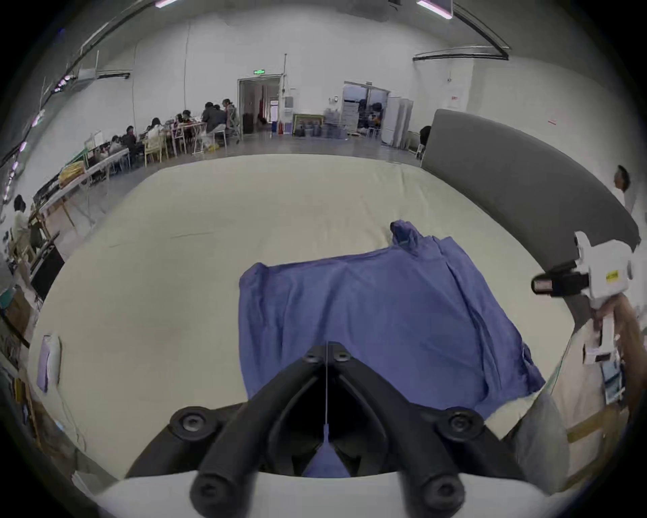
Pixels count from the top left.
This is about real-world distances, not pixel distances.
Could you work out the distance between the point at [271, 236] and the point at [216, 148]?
Roughly 478.7 cm in a straight line.

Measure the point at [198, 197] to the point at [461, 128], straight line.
144.4 cm

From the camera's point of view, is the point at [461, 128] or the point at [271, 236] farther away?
The point at [461, 128], I'd say.

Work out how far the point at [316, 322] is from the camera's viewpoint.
Approximately 28.4 cm.

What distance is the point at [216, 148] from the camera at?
362.7 cm.

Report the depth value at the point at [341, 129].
Its depth is about 515.9 cm.

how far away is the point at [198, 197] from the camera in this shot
58.7 cm.

